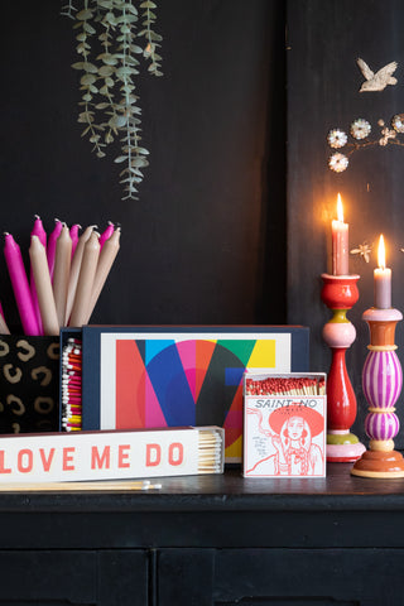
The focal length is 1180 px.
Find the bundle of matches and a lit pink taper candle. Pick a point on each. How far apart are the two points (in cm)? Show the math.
Bundle of matches: pixel (72, 385), depth: about 151.0 cm
Lit pink taper candle: pixel (340, 243), depth: about 156.8 cm
Difference across the image: about 39.4 cm
Depth difference = 156.8 - 151.0 = 5.8 cm
Distance = sqrt(difference across the image^2 + depth difference^2) = sqrt(39.4^2 + 5.8^2) = 39.8 cm
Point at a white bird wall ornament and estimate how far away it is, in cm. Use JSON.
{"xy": [376, 77], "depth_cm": 163.7}
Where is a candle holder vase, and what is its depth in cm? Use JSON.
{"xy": [338, 370], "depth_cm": 156.7}
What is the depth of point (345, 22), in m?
1.642
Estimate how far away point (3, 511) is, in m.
1.345
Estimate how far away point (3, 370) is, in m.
1.535
